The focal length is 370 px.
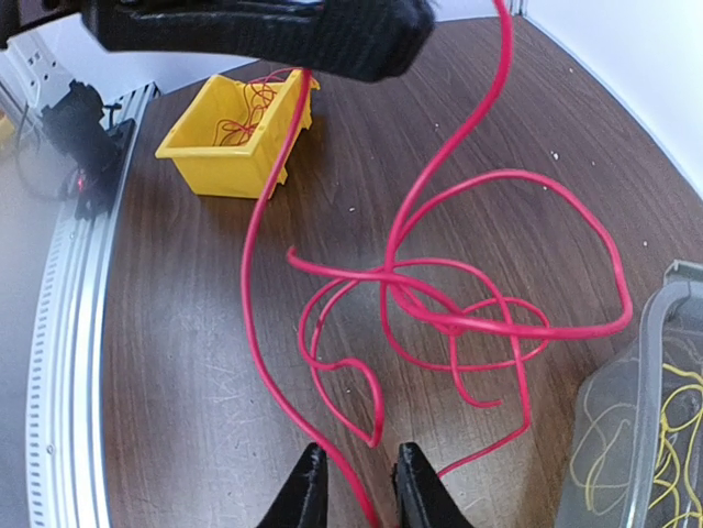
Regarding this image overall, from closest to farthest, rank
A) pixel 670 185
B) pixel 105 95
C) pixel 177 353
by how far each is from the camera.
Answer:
pixel 177 353, pixel 670 185, pixel 105 95

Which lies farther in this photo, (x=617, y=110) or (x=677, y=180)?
(x=617, y=110)

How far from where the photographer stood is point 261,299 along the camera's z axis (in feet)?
1.062

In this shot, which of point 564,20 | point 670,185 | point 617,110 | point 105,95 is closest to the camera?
point 670,185

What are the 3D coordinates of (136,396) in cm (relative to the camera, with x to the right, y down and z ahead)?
(-20.4, 12.5, 28.8)

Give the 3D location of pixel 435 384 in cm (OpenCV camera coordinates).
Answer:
(6.0, 9.3, 26.9)

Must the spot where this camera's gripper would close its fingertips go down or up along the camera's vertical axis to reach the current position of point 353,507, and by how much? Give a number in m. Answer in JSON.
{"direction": "down", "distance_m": 0.123}

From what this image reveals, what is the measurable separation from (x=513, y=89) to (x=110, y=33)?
48.6 centimetres

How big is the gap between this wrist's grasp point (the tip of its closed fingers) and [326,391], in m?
0.192

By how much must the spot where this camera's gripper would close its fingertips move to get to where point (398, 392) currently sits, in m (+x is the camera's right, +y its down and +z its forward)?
(0.030, 0.044, 0.179)

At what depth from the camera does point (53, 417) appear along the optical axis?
280 millimetres

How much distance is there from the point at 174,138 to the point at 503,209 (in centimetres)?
34.1

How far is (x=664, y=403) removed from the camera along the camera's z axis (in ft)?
0.706

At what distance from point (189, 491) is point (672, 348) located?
38.0 centimetres

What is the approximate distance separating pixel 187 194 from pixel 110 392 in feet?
0.781

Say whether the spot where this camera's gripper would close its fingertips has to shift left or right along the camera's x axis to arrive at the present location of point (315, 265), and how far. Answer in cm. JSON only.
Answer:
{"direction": "left", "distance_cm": 3.6}

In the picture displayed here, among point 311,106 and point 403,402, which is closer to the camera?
point 403,402

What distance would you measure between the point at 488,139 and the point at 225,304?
1.072 ft

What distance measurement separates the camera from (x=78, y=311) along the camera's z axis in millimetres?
341

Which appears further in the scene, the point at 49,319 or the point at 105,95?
the point at 105,95

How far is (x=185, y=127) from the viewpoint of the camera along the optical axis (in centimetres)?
35.5

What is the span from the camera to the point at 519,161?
367 millimetres

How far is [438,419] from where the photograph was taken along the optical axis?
256 mm

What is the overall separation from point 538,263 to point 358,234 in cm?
16.7

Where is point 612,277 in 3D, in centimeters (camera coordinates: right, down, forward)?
(23.5, 1.5, 28.8)

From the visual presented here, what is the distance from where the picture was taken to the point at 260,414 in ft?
0.894

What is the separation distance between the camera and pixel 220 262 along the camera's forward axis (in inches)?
13.76
